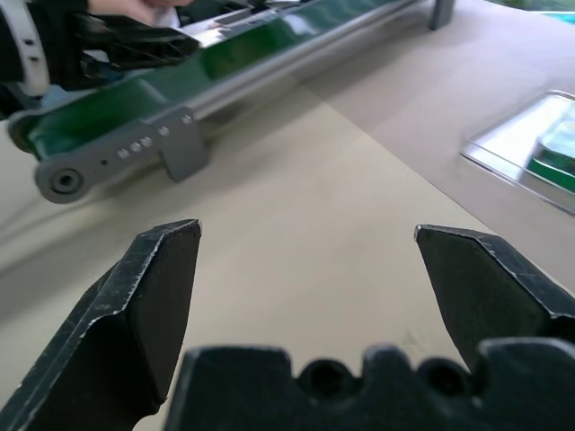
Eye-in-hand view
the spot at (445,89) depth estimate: 42.4 centimetres
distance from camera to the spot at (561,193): 28.3 centimetres
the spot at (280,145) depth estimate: 38.2 centimetres
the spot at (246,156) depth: 37.3 centimetres
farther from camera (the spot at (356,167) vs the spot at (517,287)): the spot at (356,167)
